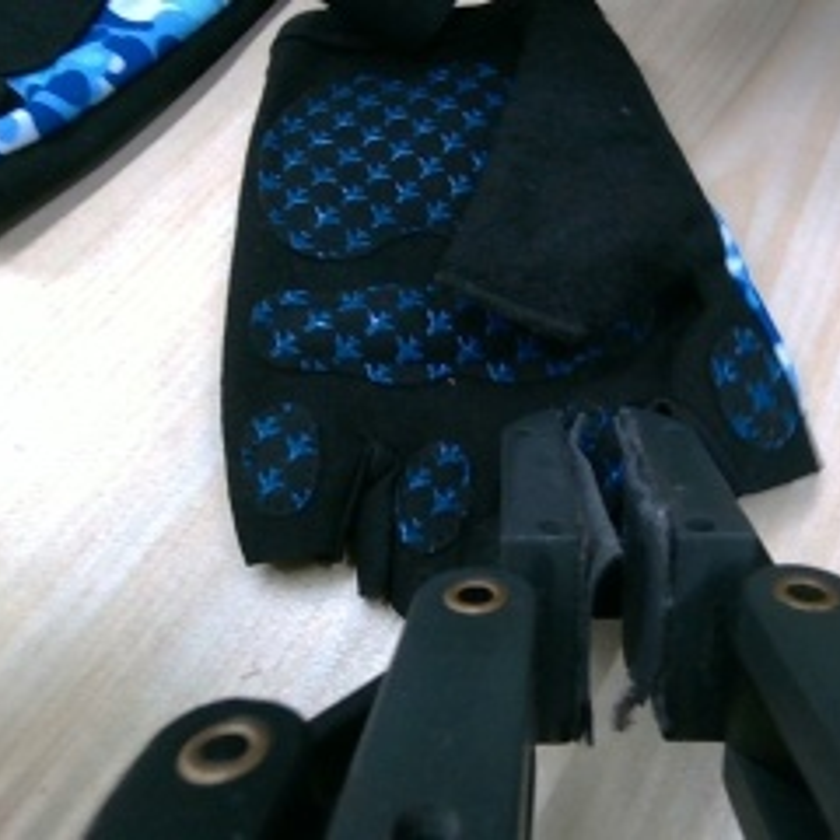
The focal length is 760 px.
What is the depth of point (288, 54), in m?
0.150
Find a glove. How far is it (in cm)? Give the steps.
Pixel: (474, 194)
Opposite edges: (225, 354), (700, 195)
Size in pixels = √((700 - 225)² + (354 - 195)²) = 501 px
Real size ≈ 8.1 cm
Depth = focal length · real size / size in pixels = 760 · 8.1 / 501 = 12.3 cm
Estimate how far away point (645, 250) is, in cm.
12.0
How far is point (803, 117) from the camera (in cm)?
15.6
